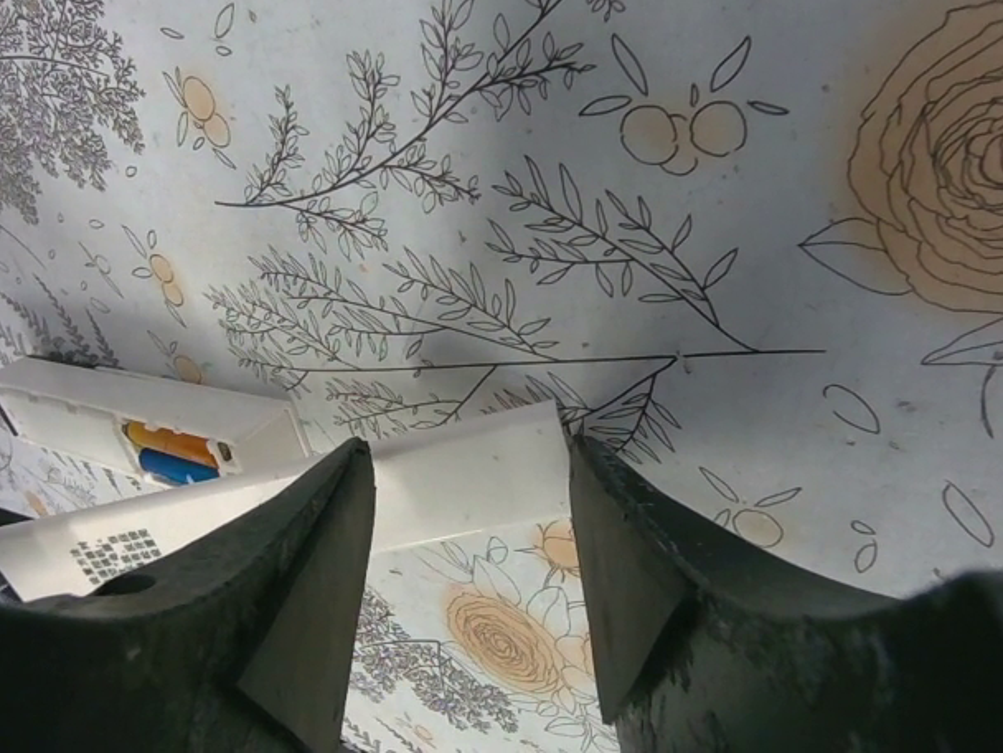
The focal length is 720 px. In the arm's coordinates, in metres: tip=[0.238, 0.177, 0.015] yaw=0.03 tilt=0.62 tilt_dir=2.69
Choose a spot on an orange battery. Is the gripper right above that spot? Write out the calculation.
Orange battery: pixel (183, 446)
Where the gripper would land: (477, 445)
Error right in the image ≈ -0.093 m
Error up in the image ≈ -0.034 m
Image right, in the arm's axes = (cos(yaw), sin(yaw)) = (cos(0.03), sin(0.03)) = (1.000, 0.030)
Image up, in the arm's axes = (-sin(yaw), cos(yaw)) = (-0.030, 1.000)
Move = error right * image right + error up * image up = -0.093 * (1.000, 0.030) + (-0.034) * (-0.030, 1.000) = (-0.092, -0.037) m
New position = tip + move = (0.238, 0.177) + (-0.092, -0.037) = (0.146, 0.140) m
Length of the move = sqrt((-0.092)^2 + (-0.037)^2) = 0.099 m
Lined up (within 0.02 m)? 0.099 >= 0.02, so no
